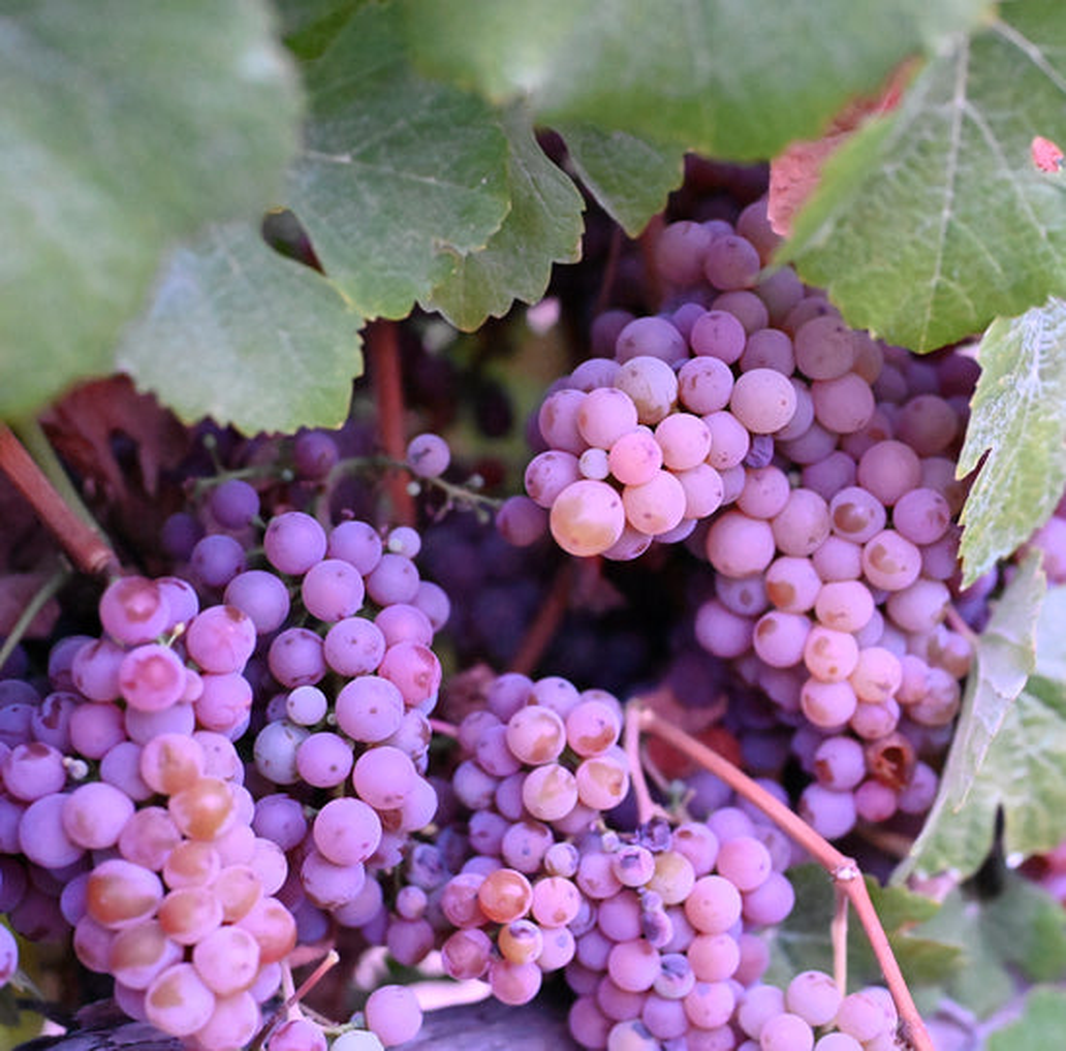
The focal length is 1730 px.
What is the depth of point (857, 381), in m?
0.39
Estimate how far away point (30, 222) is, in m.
0.28
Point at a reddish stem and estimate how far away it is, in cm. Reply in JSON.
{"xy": [390, 414], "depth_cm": 44.1}
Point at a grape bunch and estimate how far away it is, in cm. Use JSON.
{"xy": [782, 507], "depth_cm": 38.9}
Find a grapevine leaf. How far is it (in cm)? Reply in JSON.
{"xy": [995, 677], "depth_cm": 39.8}
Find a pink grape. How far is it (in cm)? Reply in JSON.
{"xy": [588, 518], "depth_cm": 35.9}
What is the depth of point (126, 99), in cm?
28.6
